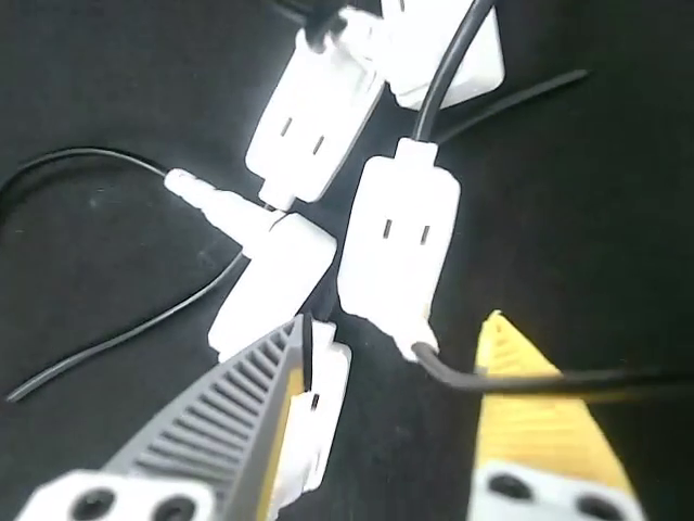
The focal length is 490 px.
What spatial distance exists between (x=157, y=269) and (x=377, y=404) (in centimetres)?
9.5

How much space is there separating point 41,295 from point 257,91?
111mm

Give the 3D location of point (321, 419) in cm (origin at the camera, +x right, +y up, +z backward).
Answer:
(-0.4, -5.5, -16.4)

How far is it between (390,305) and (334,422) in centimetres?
5.6

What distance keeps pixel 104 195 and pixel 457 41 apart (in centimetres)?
13.1

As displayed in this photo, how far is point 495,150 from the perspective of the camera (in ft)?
0.550

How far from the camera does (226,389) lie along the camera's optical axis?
0.325 feet

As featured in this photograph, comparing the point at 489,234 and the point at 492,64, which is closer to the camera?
the point at 492,64

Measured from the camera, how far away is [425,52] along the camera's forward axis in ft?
0.461

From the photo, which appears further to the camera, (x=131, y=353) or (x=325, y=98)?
(x=131, y=353)

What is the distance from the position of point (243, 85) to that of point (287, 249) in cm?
6.3

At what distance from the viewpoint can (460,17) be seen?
0.456ft

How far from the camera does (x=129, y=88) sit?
0.574ft

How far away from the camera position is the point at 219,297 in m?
0.181

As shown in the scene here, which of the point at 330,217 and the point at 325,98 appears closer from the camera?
the point at 325,98

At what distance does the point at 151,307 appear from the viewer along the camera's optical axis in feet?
0.602

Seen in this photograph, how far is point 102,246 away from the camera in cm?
18.2

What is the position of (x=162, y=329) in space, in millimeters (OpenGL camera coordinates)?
(-64, -28, -184)

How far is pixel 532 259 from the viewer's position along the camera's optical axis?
171 mm

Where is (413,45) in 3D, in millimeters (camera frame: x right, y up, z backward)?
(22, 59, -140)

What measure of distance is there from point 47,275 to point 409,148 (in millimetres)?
145
